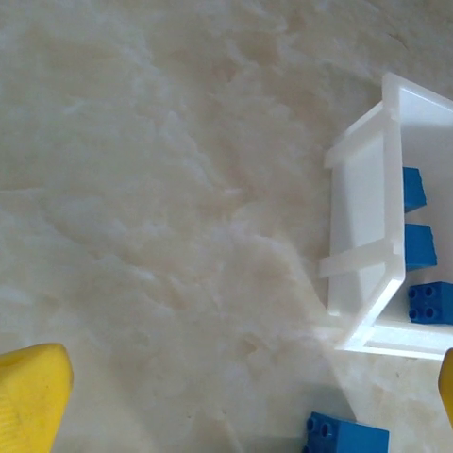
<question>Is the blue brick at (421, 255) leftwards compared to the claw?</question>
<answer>No.</answer>
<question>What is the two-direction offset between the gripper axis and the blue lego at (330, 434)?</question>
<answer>Right by 5 cm; down by 13 cm.</answer>
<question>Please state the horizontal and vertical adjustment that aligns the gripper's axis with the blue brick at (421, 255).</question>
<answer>Right by 12 cm; down by 7 cm.</answer>
